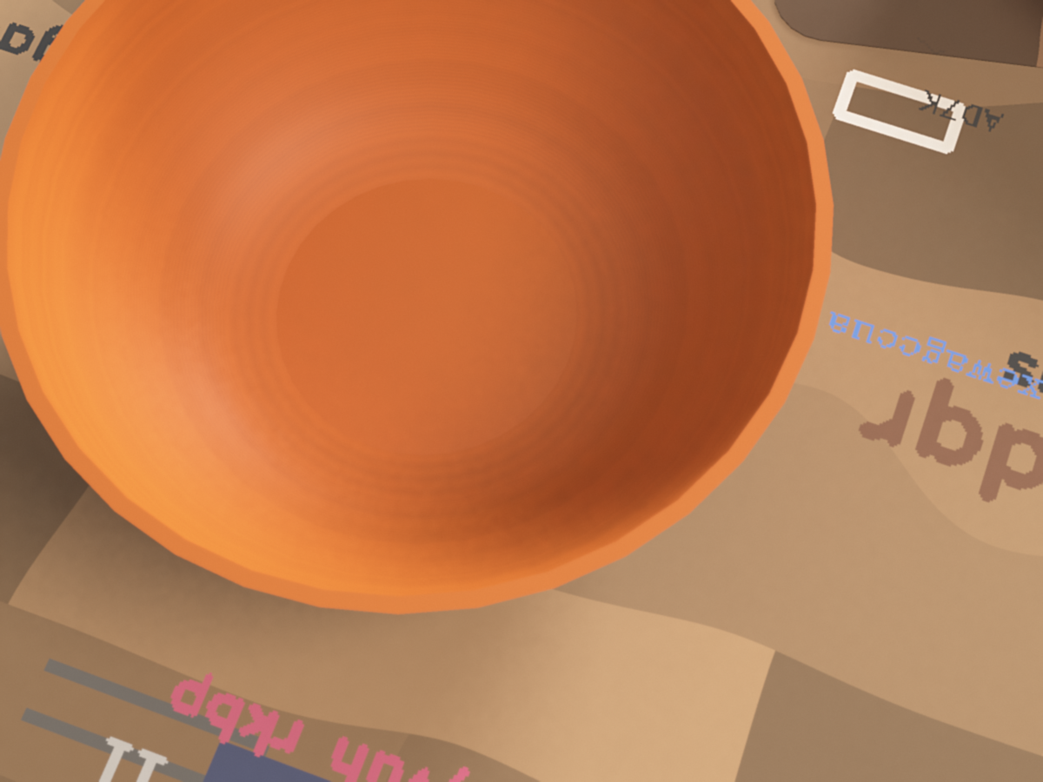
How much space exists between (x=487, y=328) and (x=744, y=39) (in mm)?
76

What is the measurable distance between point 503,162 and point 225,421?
79mm

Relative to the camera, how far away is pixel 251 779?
0.370m

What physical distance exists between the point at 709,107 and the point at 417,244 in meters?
0.065

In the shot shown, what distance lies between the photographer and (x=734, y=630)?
0.379 meters

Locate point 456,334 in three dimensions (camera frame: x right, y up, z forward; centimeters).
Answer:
(-1.3, 1.1, 39.7)

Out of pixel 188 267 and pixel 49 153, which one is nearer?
pixel 49 153

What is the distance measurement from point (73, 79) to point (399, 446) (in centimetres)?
9.2

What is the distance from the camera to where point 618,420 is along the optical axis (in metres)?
0.384

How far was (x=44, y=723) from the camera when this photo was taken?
37.4cm

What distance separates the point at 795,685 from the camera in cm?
37.5

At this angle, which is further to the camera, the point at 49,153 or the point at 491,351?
the point at 491,351

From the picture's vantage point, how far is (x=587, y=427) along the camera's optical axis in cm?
38.7

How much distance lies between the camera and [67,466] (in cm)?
39.2

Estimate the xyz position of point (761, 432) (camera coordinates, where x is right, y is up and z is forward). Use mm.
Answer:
(40, -7, 337)

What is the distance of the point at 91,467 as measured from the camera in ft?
1.103

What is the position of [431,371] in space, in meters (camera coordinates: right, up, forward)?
(-0.018, 0.004, 0.394)

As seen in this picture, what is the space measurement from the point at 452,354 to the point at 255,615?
0.064 metres

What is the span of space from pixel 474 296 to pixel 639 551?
0.200ft

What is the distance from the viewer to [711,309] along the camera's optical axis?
1.249ft
